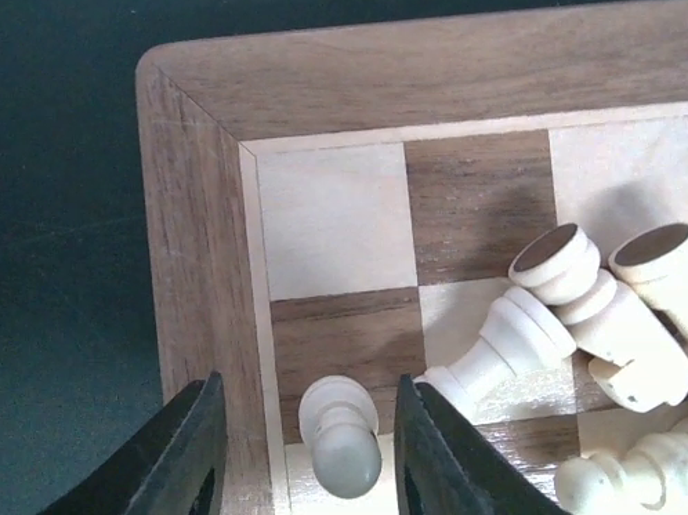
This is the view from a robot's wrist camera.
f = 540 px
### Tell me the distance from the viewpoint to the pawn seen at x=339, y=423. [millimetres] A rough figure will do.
89 millimeters

